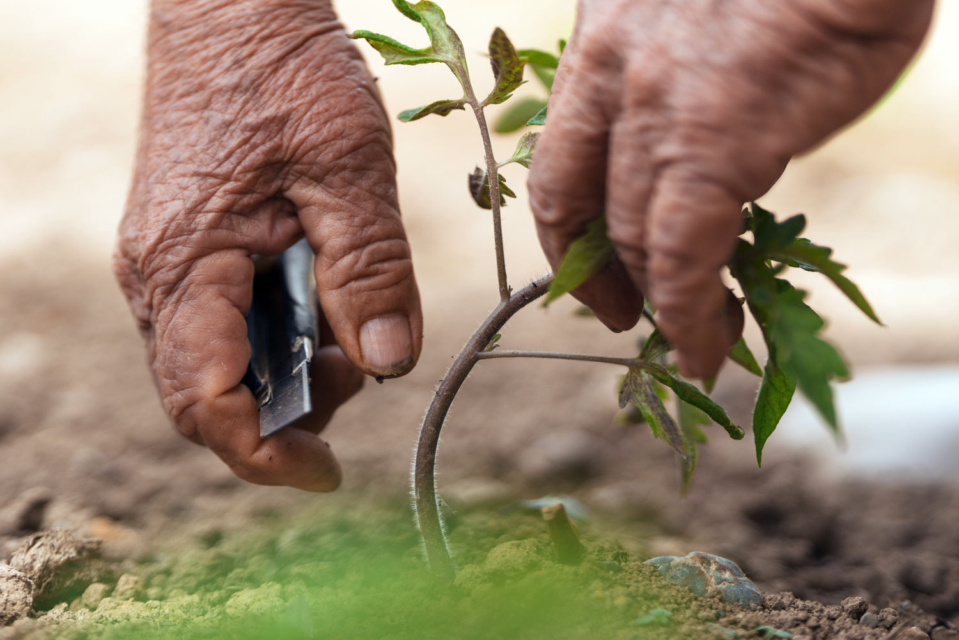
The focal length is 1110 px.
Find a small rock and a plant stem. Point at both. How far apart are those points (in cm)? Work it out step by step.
Small rock: pixel (709, 576), depth ≈ 32.2 cm
Plant stem: pixel (438, 416), depth ≈ 31.5 cm
Gap across the image ≈ 9.2 cm
Depth gap = 32.2 − 31.5 = 0.7 cm
Total distance = √(gap across the image² + depth gap²) = √(9.2² + 0.7²) = 9.2 cm
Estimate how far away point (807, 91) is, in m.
0.22
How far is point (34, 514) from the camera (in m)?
0.41
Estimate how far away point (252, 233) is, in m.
0.35
